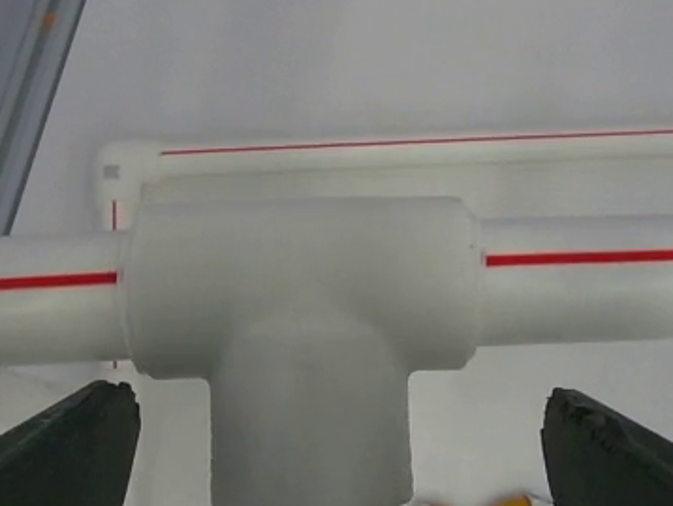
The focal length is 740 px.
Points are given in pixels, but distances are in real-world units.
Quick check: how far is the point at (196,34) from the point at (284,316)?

about 50.2 cm

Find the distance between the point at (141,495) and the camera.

about 49.1 cm

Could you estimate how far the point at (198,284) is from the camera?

about 12.9 cm

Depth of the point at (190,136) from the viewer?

about 56.0 cm

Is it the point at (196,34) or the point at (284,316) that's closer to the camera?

the point at (284,316)

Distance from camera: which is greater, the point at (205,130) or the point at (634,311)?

the point at (205,130)

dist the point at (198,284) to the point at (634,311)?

about 8.0 cm

